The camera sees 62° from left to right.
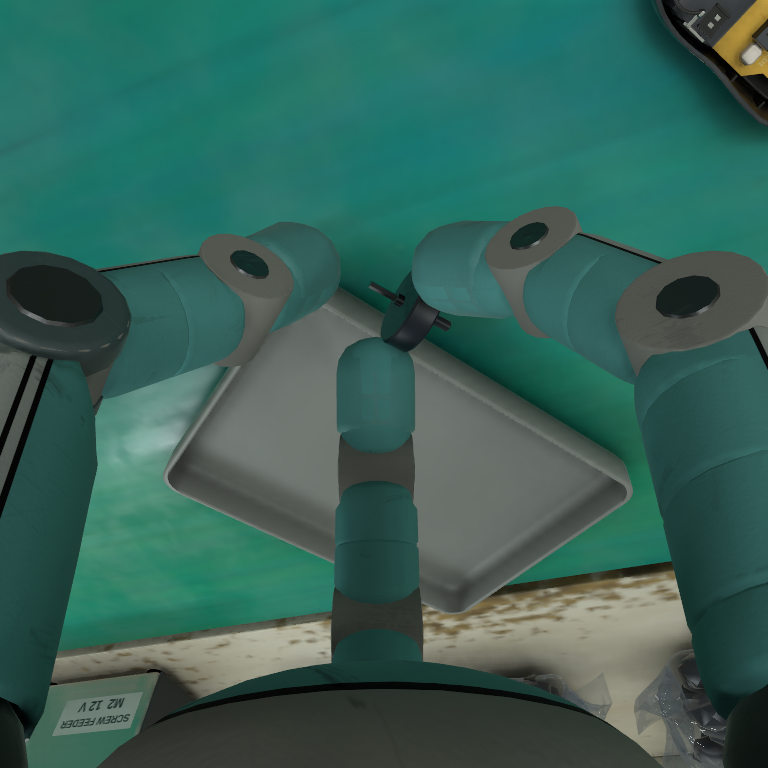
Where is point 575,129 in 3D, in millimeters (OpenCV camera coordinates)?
(70, -92, 232)

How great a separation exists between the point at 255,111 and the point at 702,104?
0.16m

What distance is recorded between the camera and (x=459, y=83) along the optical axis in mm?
225

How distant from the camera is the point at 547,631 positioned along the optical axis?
1.406ft

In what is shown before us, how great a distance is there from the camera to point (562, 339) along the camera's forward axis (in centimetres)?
12.0

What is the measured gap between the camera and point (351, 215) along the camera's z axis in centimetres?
25.9

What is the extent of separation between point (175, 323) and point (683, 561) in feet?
0.28

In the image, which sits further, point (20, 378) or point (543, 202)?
point (543, 202)

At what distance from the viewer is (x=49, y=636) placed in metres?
0.07

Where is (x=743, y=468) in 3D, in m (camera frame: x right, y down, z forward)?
(0.041, 0.010, 0.072)

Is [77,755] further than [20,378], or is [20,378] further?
[77,755]

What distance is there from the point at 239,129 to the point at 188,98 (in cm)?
2.0

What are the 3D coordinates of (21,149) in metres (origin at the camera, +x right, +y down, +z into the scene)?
(-0.142, -0.092, 0.251)

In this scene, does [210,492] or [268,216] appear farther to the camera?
[210,492]

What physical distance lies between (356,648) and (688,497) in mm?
92

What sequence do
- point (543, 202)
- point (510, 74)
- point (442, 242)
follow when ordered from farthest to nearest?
point (543, 202) → point (510, 74) → point (442, 242)

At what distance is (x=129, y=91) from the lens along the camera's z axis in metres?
0.23

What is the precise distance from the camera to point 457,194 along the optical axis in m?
0.25

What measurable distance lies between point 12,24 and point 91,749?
456 millimetres

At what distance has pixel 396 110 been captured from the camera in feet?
0.76

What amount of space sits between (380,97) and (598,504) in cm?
22.7

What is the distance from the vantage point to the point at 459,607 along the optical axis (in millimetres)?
395

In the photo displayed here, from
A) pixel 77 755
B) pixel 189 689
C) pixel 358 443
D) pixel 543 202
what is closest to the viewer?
pixel 358 443
